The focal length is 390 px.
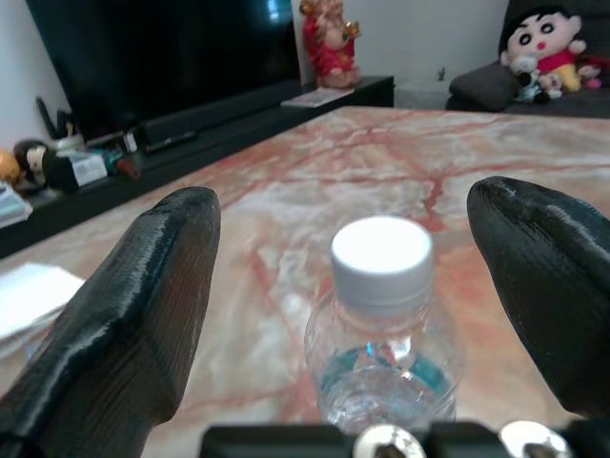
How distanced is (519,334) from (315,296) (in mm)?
225

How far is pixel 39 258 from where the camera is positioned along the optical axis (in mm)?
429

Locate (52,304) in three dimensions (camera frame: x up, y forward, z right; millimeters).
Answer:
(-71, 324, -209)

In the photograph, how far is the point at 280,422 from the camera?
0.702 ft

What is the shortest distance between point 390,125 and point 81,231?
50.6 centimetres

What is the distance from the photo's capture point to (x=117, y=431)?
0.199 ft

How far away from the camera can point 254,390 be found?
234 millimetres

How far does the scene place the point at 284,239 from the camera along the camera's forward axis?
15.11 inches

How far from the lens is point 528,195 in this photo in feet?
0.26

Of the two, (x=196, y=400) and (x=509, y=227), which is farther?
(x=196, y=400)

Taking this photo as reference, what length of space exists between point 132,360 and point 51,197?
3.883 feet

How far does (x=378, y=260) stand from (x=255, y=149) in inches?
23.08

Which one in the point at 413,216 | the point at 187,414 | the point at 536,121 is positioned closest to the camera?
the point at 187,414

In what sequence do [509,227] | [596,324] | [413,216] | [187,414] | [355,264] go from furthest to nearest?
[413,216]
[187,414]
[355,264]
[509,227]
[596,324]

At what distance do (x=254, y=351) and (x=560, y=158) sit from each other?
431mm

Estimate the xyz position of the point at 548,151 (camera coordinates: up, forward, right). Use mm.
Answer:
(87, 485, 314)

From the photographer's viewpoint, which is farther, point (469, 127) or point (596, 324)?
point (469, 127)

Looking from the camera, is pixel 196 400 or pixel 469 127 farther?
pixel 469 127

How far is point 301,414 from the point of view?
21.6cm

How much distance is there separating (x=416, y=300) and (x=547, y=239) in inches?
1.66

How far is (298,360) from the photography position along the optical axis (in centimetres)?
25.0

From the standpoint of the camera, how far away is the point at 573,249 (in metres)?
0.06

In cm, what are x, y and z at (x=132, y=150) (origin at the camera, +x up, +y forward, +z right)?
(23.8, 131.3, -57.2)
